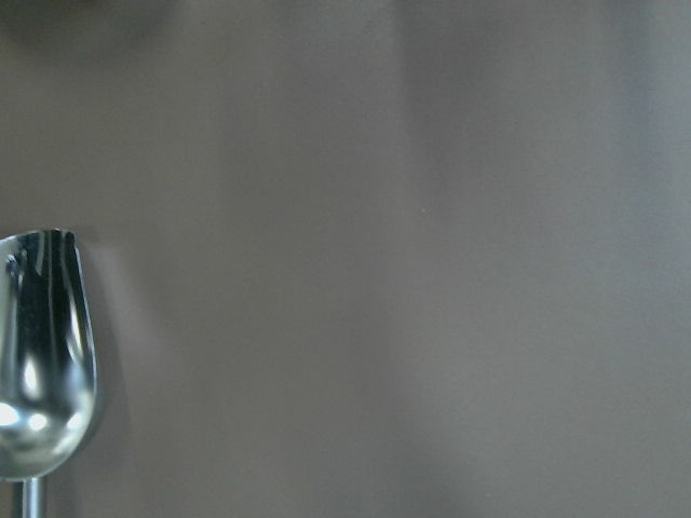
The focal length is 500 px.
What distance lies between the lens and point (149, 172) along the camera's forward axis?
321 millimetres

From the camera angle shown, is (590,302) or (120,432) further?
(120,432)

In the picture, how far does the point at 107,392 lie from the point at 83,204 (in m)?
0.126

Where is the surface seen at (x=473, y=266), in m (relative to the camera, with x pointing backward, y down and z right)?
(-0.304, 0.005, 0.077)

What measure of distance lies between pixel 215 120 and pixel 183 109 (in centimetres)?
2.2

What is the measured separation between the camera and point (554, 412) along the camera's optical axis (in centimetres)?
30.4

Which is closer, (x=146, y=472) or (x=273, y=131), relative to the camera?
(x=273, y=131)

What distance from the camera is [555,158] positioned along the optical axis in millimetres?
295

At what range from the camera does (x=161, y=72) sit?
1.037 feet

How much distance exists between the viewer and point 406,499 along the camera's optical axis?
31.7 centimetres

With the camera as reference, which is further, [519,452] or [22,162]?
[22,162]

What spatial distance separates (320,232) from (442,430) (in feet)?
0.476

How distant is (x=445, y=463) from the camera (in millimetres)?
313

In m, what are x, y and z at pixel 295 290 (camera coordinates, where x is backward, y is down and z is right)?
(-0.316, 0.021, -0.033)

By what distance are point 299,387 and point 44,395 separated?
161 millimetres

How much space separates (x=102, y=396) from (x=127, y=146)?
0.167 metres

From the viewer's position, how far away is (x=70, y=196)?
327 mm

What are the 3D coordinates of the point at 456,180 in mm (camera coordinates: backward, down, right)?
(-302, -46, 66)

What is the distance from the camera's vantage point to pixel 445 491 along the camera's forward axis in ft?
1.030

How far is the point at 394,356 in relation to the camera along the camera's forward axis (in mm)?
312

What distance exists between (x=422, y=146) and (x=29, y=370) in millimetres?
283
